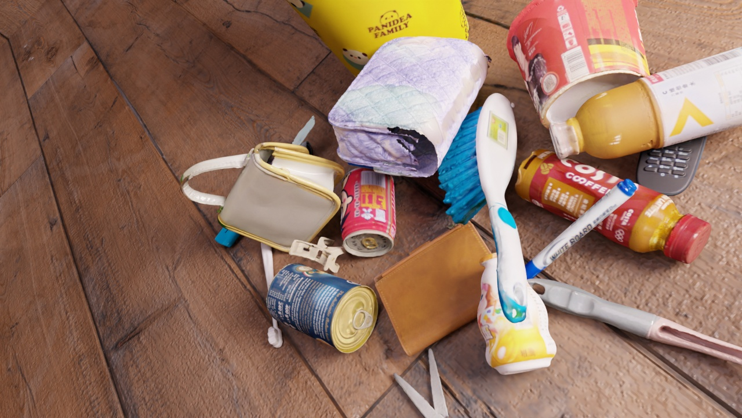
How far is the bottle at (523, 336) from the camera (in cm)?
49.5
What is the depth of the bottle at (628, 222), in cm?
51.1
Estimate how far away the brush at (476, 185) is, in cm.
52.7
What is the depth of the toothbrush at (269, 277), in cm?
70.8
